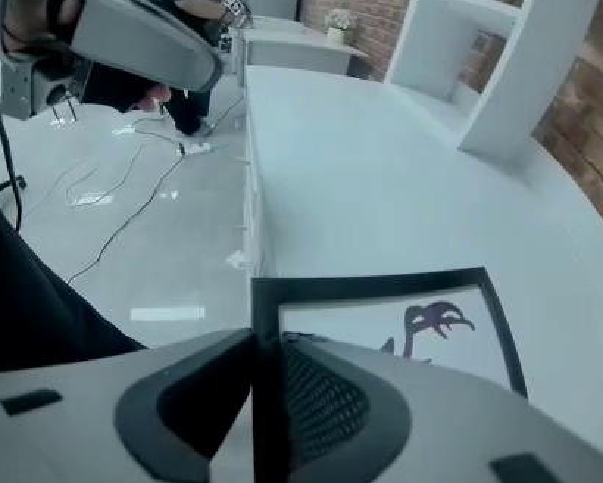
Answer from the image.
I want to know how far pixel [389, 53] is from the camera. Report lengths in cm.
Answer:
78.2 cm.
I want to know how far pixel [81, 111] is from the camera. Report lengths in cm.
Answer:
137.5 cm.
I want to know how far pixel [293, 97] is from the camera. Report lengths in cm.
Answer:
32.2 cm.
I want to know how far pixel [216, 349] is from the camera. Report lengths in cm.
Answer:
8.3 cm.
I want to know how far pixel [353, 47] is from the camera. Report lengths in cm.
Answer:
94.0 cm.
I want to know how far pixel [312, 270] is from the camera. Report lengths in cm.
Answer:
15.8 cm.
